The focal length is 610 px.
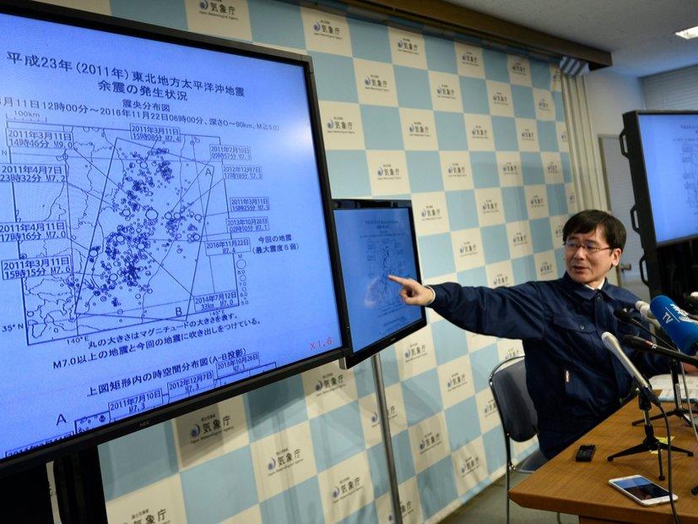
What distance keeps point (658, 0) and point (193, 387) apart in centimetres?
429

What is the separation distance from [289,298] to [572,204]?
3.91m

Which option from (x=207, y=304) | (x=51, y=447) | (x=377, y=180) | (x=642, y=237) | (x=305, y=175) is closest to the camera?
(x=51, y=447)

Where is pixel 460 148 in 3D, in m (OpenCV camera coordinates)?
(0.68, -0.70, 3.75)

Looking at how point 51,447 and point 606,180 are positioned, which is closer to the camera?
point 51,447

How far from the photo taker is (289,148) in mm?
1610

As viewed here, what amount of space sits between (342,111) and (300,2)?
53 cm

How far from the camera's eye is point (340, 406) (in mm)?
2797

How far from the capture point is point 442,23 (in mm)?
3627

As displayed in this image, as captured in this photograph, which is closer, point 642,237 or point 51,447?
point 51,447

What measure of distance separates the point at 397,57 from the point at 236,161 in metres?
2.18

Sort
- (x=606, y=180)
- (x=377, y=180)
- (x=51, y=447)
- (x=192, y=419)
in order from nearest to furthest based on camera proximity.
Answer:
(x=51, y=447)
(x=192, y=419)
(x=377, y=180)
(x=606, y=180)

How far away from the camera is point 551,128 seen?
15.6 feet

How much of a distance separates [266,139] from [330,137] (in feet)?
4.55

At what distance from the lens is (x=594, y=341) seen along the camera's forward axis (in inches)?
90.6

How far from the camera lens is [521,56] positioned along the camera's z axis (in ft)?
14.7

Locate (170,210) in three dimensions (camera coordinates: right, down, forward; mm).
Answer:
(-376, -108, 1290)

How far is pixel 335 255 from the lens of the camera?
170cm

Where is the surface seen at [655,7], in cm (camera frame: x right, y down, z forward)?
(215, -179, 429)

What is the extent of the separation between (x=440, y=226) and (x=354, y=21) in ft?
3.97

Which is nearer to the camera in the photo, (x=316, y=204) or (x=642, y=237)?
(x=316, y=204)

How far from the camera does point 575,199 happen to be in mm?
4931

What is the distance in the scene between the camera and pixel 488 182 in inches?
156
